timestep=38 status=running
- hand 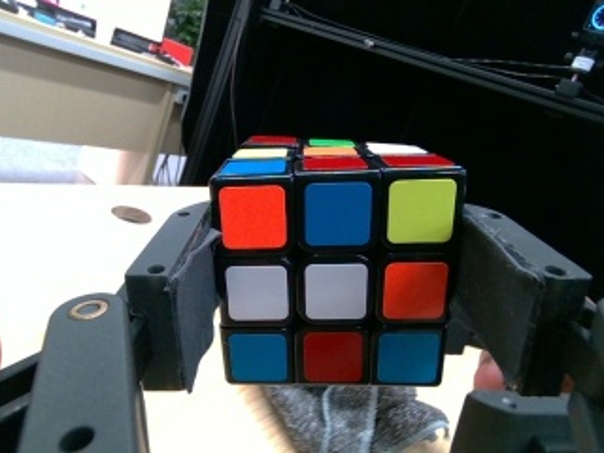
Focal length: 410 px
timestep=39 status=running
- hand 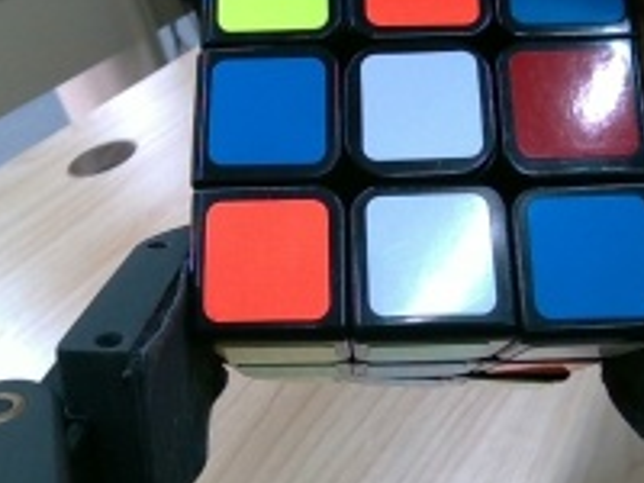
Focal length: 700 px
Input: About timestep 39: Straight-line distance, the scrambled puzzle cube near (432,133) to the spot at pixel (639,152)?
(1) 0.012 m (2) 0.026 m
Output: 2
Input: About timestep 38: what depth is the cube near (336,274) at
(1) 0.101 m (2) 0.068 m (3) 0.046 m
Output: 1
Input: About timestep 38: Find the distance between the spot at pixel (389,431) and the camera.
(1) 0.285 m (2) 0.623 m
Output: 1
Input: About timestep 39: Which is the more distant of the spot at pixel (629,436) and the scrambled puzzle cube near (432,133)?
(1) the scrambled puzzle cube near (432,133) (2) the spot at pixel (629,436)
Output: 2
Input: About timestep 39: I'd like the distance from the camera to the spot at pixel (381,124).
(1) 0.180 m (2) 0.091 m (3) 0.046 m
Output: 2
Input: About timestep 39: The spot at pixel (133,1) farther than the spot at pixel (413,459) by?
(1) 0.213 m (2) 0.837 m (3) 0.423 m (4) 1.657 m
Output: 4
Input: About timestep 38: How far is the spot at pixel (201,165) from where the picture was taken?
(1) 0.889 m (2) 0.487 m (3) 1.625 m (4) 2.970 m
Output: 3
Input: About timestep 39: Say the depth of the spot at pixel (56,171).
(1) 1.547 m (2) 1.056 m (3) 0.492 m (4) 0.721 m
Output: 3
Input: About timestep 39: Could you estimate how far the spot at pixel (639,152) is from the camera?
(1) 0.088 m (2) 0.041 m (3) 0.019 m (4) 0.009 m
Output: 1
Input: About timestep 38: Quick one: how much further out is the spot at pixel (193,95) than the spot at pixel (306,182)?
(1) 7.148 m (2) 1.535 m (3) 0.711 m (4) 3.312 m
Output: 2
